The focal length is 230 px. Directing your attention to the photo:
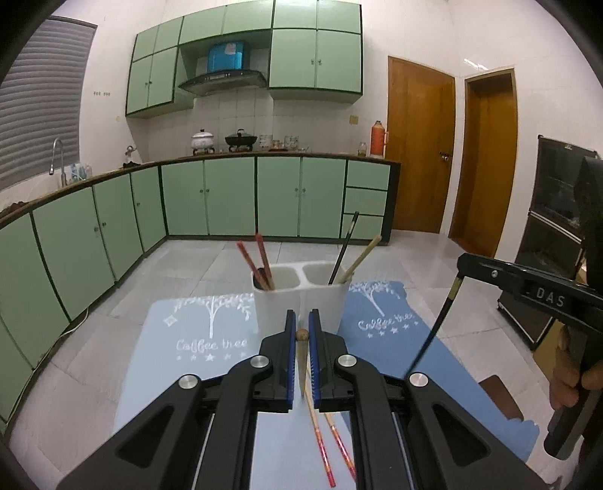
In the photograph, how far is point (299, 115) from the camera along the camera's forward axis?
2.02m

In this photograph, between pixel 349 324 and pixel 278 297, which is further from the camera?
pixel 349 324

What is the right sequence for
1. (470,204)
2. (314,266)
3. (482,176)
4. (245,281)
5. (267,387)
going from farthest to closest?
(470,204) → (482,176) → (245,281) → (314,266) → (267,387)

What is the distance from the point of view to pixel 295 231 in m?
2.02

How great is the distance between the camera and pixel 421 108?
1.91 m

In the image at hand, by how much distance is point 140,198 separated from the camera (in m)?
1.51

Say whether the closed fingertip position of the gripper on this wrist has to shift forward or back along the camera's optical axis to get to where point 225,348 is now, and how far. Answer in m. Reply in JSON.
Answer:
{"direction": "forward", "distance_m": 0.229}

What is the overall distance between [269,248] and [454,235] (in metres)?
2.25

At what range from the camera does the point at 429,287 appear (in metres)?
1.48

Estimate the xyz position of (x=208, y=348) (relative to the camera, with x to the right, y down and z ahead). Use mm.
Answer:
(-162, 159, 354)

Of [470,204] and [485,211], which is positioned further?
[470,204]

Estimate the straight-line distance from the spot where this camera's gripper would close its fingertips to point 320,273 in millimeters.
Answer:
271

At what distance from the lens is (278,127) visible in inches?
81.87

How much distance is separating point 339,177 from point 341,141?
0.65 meters

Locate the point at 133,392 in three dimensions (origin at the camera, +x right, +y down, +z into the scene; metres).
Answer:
(-0.264, 0.213, 0.241)

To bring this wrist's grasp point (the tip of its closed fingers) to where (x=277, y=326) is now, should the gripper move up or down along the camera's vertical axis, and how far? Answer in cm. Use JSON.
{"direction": "down", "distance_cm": 7.5}

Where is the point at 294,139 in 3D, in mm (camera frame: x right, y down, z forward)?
(-60, -979, 1761)

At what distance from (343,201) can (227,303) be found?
1607mm

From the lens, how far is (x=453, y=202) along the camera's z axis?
2290 millimetres

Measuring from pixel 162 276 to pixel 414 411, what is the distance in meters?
1.75

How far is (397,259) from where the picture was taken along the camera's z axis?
1849 mm

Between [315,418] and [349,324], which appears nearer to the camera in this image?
[315,418]

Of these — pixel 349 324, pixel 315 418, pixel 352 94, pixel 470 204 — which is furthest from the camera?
pixel 470 204

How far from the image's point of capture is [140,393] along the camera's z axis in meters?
0.24

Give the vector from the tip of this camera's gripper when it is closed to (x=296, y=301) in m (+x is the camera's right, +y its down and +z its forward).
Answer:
(-0.007, 0.032, 0.205)

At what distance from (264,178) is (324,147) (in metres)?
0.80

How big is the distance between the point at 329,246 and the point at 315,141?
1.10 metres
